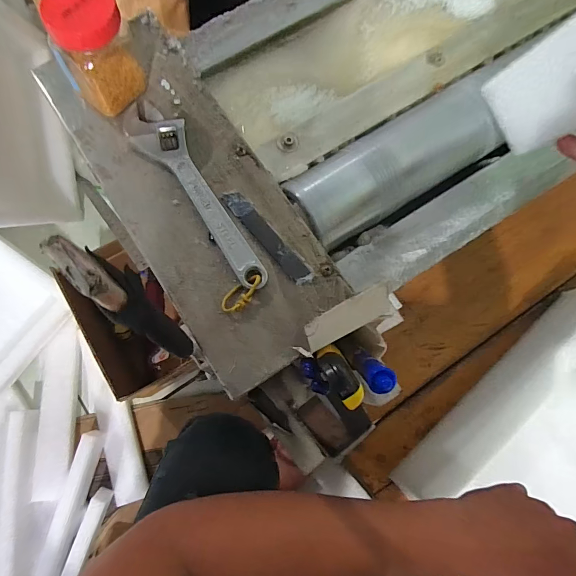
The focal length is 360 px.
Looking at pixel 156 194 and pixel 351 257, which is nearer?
pixel 156 194

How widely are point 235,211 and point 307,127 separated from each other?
12.7 cm

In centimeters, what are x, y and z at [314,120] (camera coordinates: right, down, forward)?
(2.2, -16.3, 36.9)

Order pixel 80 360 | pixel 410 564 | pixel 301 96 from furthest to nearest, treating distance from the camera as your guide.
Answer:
pixel 80 360 > pixel 301 96 > pixel 410 564

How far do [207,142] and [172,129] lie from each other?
0.031 metres

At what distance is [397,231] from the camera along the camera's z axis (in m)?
0.375

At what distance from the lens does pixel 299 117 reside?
39.4 cm

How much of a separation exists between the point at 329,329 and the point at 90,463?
76.9 cm

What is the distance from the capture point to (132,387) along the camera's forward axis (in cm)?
72.2

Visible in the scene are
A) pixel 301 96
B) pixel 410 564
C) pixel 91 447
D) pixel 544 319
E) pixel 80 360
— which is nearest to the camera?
pixel 410 564

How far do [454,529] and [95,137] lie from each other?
445 mm

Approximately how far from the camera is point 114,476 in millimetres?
769

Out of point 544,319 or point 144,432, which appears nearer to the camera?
point 544,319

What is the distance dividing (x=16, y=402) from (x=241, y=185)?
2.818 feet

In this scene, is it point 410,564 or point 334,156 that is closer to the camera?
point 410,564

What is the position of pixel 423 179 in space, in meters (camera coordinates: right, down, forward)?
(0.125, -0.102, 0.370)

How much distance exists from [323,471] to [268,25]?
0.763 meters

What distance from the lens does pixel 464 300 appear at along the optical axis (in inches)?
25.75

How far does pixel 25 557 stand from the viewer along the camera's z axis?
2.226 feet

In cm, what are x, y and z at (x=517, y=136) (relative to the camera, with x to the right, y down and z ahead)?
(19.9, -13.3, 35.9)

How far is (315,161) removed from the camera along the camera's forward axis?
354 mm

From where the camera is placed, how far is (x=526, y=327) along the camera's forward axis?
2.112ft

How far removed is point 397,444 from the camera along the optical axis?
1.885ft
